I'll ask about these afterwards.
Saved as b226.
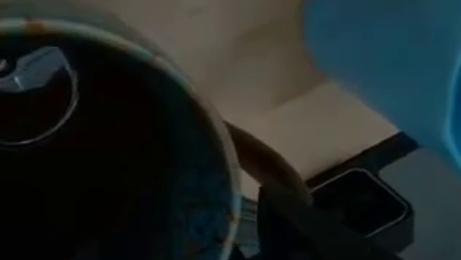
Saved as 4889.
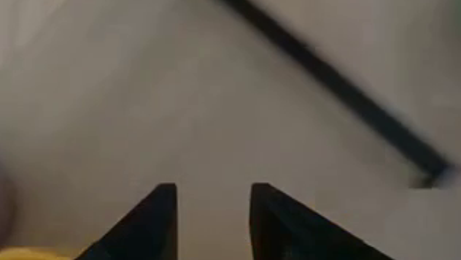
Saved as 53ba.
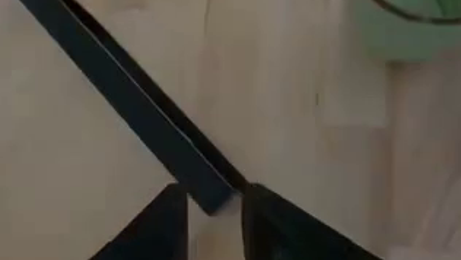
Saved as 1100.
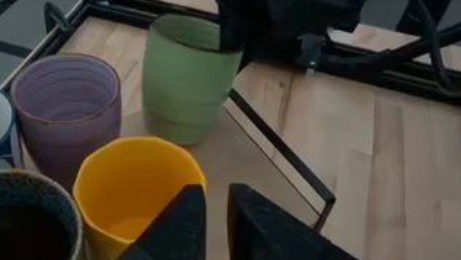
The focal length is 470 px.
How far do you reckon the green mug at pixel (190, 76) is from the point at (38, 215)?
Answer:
Around 6.7 in, point to point.
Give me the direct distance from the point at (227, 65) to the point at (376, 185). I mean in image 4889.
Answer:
3.5 in or so.
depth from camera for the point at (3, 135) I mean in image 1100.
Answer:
The camera is 12.2 in from the point at (3, 135).
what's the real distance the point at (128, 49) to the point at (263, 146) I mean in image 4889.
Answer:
Roughly 3.4 in in a straight line.
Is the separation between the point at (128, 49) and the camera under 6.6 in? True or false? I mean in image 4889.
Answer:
false
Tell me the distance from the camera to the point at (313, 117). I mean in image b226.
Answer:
It's roughly 10.8 in from the lens.
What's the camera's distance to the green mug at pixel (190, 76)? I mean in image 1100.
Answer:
Depth: 15.8 in.
